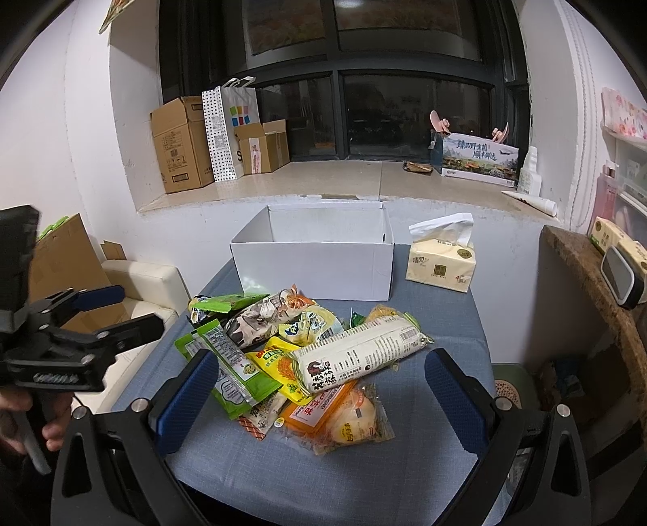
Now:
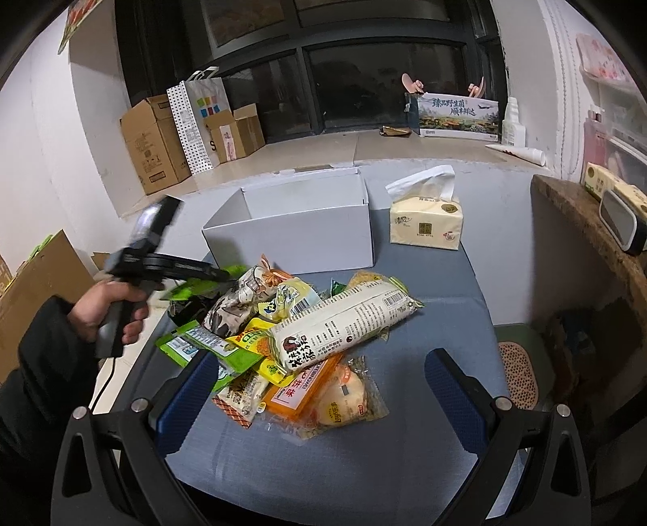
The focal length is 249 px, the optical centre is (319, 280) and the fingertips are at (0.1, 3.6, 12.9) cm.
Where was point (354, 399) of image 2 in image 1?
[366, 422]
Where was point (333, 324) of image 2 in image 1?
[354, 353]
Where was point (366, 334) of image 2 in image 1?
[382, 364]
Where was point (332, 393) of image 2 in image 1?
[346, 415]
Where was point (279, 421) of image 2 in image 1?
[296, 437]
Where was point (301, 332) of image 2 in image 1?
[325, 358]
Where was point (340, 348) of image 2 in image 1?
[358, 375]
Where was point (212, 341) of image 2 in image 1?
[232, 357]
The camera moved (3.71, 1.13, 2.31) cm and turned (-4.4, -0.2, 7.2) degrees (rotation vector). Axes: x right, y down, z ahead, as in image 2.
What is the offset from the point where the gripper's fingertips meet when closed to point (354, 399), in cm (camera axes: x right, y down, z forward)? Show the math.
Match in image 1: (366, 422)
Lens distortion: too large to triangulate
Depth by eye ≈ 23.8 cm
Right of the camera ≈ 3.7 cm
Down from the camera ≈ 12.6 cm
From the fingertips = (right, down, depth) - fingertips = (3.7, 12.6, 23.8) - (0.1, 3.6, 12.9) = (3.6, 9.0, 10.9) cm
Between the fingers? no
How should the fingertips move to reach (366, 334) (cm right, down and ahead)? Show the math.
Match in image 1: (382, 364)
Lens distortion: too large to triangulate
Depth by eye ≈ 27.2 cm
Right of the camera ≈ 5.4 cm
Down from the camera ≈ 6.1 cm
From the fingertips = (right, down, depth) - fingertips = (5.4, 6.1, 27.2) - (0.1, 3.6, 12.9) = (5.3, 2.5, 14.3) cm
Between the fingers? no
